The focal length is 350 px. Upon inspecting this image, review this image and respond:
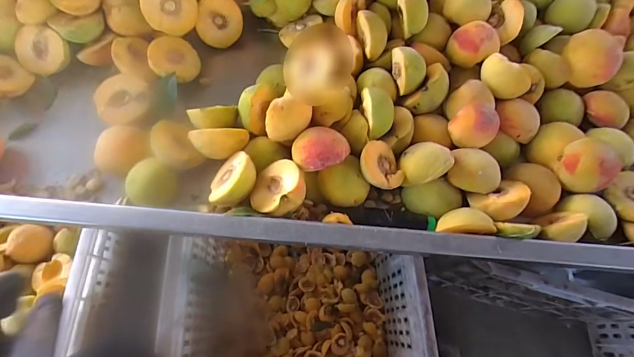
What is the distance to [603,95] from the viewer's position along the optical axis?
44.0cm

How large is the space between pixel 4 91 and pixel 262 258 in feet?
1.670

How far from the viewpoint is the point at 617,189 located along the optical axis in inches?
15.73

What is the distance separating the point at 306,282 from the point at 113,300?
343 millimetres

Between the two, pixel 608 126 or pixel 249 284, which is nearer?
pixel 608 126

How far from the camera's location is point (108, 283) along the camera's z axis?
56.9 cm

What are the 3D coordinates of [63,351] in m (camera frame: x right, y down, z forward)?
(-0.340, 0.232, 0.462)

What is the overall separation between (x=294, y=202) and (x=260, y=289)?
43.2 centimetres

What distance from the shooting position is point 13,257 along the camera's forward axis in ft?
1.786

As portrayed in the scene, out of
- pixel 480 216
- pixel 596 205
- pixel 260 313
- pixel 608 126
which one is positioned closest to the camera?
pixel 480 216

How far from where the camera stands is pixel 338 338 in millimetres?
639

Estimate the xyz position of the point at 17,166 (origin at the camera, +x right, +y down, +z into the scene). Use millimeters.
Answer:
(-353, -15, 406)

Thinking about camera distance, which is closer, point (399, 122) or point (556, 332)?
point (399, 122)

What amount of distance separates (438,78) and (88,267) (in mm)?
546

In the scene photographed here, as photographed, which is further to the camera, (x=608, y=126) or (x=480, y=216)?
(x=608, y=126)

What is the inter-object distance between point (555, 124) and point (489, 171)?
0.130 meters

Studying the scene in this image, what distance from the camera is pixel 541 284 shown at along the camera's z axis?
50.8cm

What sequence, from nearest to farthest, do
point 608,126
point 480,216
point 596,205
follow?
point 480,216 < point 596,205 < point 608,126

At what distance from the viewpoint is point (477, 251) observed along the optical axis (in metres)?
0.324

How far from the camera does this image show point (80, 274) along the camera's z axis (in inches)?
19.28

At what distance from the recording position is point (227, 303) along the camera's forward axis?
70.4cm

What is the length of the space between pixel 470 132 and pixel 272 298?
1.672ft

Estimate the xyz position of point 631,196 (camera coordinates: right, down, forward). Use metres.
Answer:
(0.355, 0.020, 0.390)
